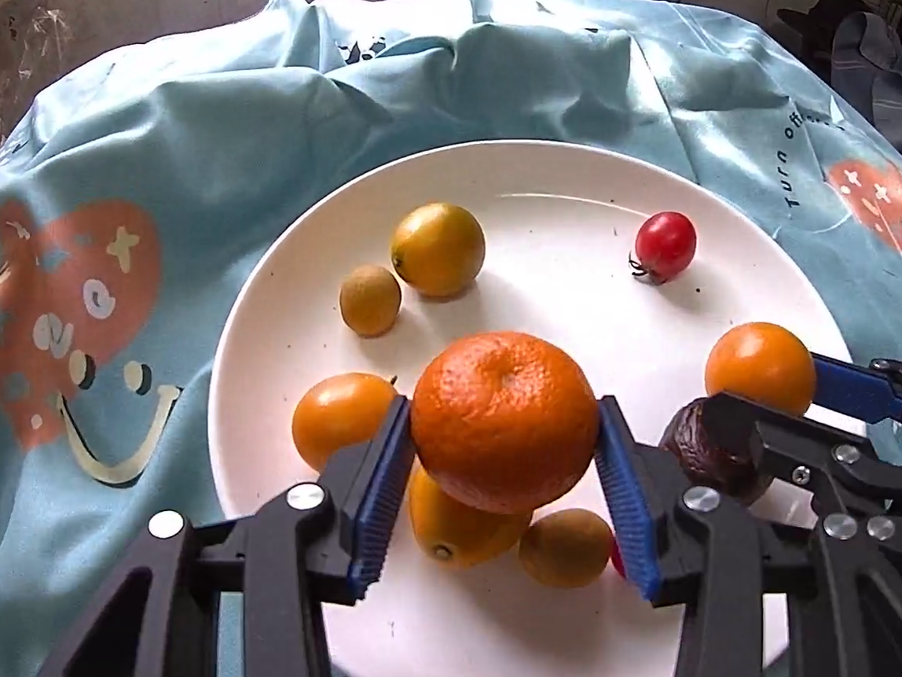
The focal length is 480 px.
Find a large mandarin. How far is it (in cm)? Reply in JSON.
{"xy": [504, 421], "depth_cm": 9.8}
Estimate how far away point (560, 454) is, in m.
0.101
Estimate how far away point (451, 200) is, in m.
0.234
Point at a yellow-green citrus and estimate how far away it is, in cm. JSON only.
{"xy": [437, 248], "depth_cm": 19.0}
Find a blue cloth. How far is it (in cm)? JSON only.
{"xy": [109, 193], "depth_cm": 17.2}
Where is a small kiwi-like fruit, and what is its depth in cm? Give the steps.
Position in the image: (370, 299)
Edge pixels: (370, 264), (370, 337)
Size in the image = 337 - 264 = 73 px
Real size ≈ 2.9 cm
Depth = focal length × real size / size in the image = 480 × 2.9 / 73 = 19.1 cm
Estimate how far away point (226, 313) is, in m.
0.198
